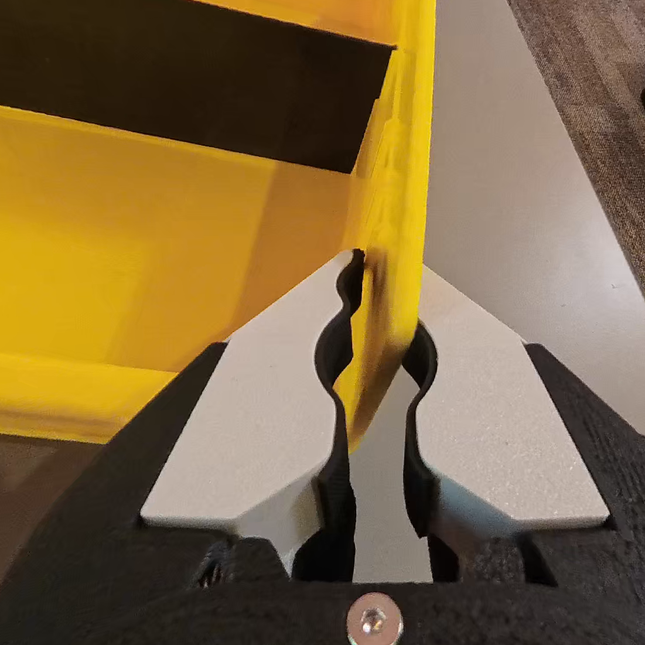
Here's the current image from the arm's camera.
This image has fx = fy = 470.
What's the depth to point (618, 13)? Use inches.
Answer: Around 62.3 inches.
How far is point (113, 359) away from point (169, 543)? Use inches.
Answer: About 5.7 inches apart.
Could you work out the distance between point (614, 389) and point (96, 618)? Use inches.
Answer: My estimate is 8.6 inches.
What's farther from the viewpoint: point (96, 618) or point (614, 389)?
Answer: Point (614, 389) is the farther one.
